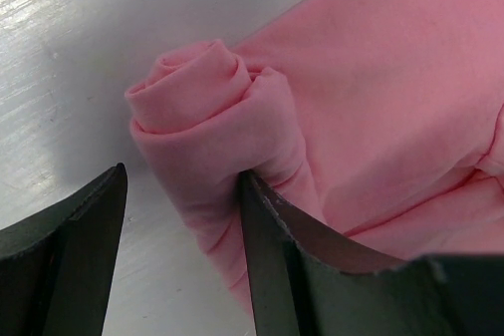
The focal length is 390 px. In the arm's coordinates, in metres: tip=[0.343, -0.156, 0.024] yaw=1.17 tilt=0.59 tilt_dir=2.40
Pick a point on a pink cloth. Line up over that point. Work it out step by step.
Pink cloth: at (371, 104)
Going straight down, the gripper lands at: (182, 177)
Error right in the image ≈ 0.086 m
Error up in the image ≈ 0.021 m
Image right, in the arm's axes = (cos(yaw), sin(yaw)) = (cos(1.17), sin(1.17)) = (0.390, 0.921)
Image up, in the arm's axes = (-sin(yaw), cos(yaw)) = (-0.921, 0.390)
Move = error right · image right + error up · image up = 0.086 · (0.390, 0.921) + 0.021 · (-0.921, 0.390) = (0.014, 0.087) m
New position = tip + move = (0.343, -0.156) + (0.014, 0.087) = (0.357, -0.069) m
Distance to move = √(0.014² + 0.087²) = 0.088 m
Lined up before the move (within 0.02 m)? 0.088 ≥ 0.02, so no
